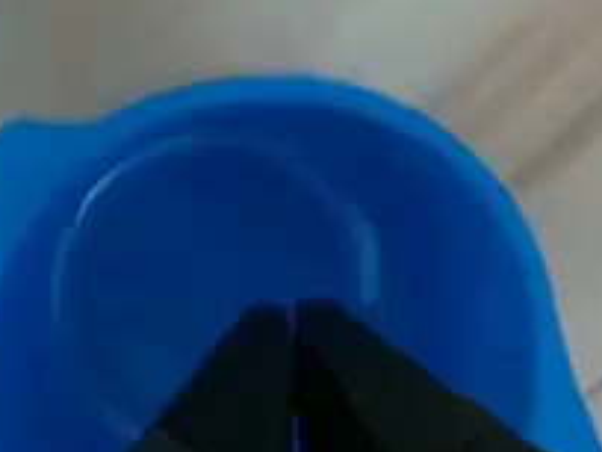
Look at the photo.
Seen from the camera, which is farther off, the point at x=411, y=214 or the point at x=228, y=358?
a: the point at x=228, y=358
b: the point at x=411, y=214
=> b
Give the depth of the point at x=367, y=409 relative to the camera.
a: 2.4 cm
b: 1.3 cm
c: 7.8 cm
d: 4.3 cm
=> c
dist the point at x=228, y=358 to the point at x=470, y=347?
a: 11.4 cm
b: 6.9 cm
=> b
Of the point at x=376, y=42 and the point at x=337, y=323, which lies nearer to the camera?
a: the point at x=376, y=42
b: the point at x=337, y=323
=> b
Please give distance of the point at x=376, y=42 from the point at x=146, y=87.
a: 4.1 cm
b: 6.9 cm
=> a
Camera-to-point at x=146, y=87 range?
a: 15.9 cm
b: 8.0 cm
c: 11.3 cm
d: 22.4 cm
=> a
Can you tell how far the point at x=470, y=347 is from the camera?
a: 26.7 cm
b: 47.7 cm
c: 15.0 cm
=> c
